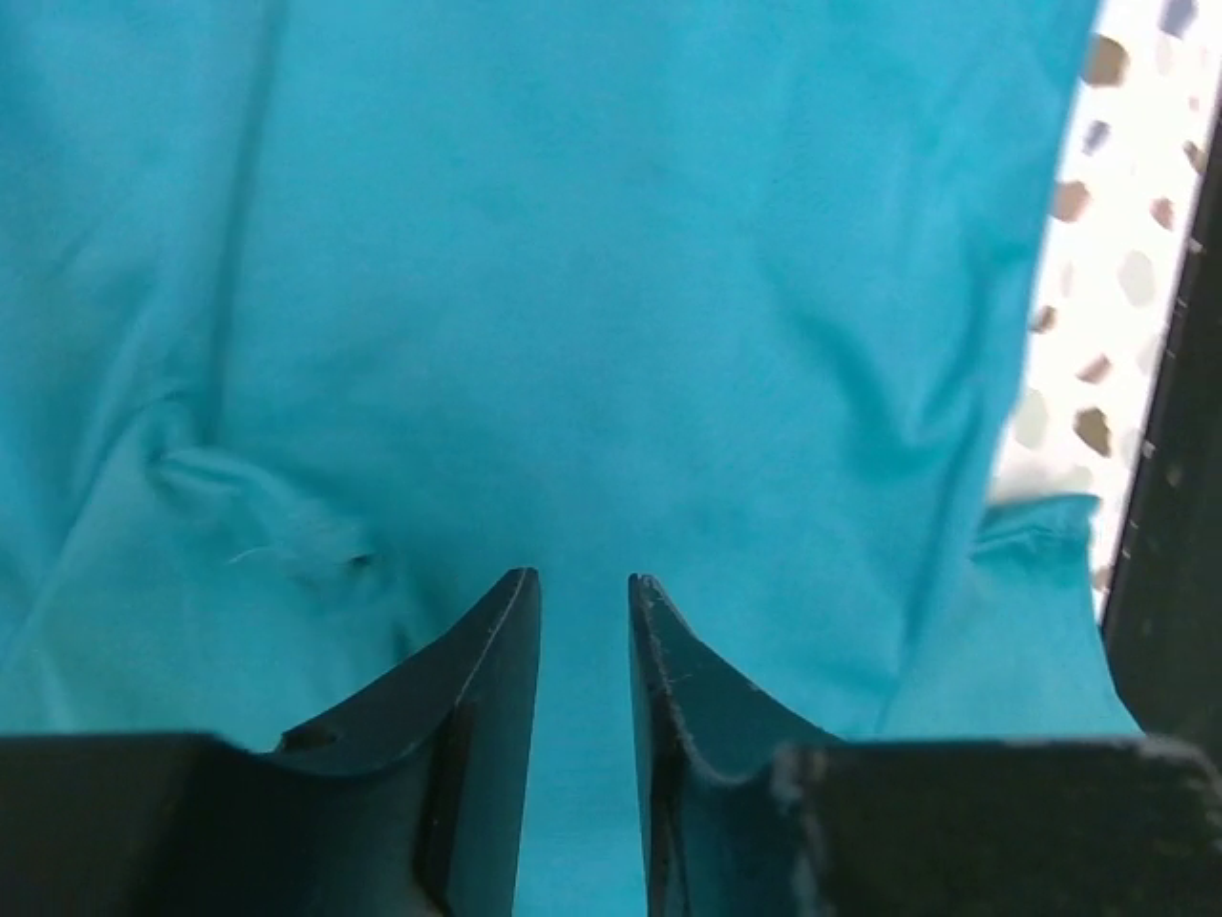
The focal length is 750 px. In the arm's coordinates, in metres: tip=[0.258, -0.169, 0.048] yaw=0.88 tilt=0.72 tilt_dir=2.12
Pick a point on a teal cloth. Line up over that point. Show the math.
Teal cloth: pixel (401, 300)
Spot straight below the gripper: (544, 538)
Offset right in the picture: about -0.032 m
Offset up in the picture: about 0.057 m
Picture right, in the arm's axes = (cos(yaw), sin(yaw)) = (cos(0.88), sin(0.88)) = (0.637, 0.771)
Picture up, in the arm's axes = (-sin(yaw), cos(yaw)) = (-0.771, 0.637)
Move = offset right * picture right + offset up * picture up = -0.032 * (0.637, 0.771) + 0.057 * (-0.771, 0.637) = (-0.064, 0.012) m
Goal = tip + move = (0.258, -0.169) + (-0.064, 0.012) = (0.194, -0.157) m
Distance to move = sqrt((-0.064)^2 + 0.012^2) = 0.065 m
Lined up before the move (within 0.02 m)? 0.065 >= 0.02, so no
